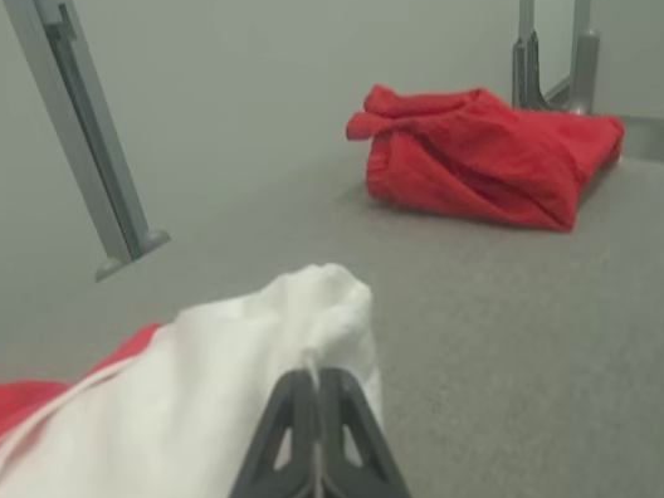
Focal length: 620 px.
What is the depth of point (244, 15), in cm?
75.0
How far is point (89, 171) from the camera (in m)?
0.672
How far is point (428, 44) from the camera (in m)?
1.020
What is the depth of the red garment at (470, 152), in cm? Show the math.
Physical span ≈ 15.9 cm
Edge pixels: (345, 132), (594, 173)
Apparent span = √((594 - 345)² + (173 - 132)²) = 252 px
Distance from the camera = focal length · physical span / apparent span = 620 · 15.9 / 252 = 39.1 cm
